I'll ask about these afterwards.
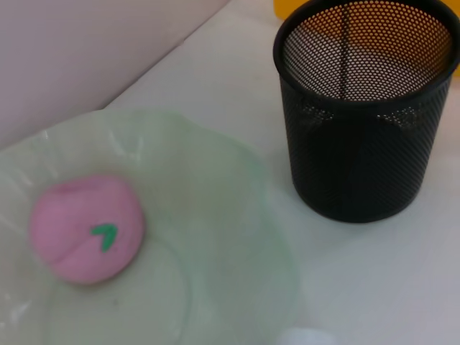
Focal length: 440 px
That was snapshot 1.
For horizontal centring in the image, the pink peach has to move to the right.
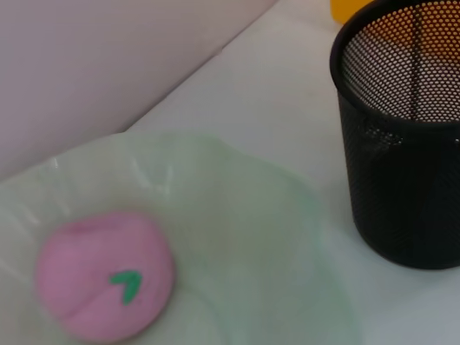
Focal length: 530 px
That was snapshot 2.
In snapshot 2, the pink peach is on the left.
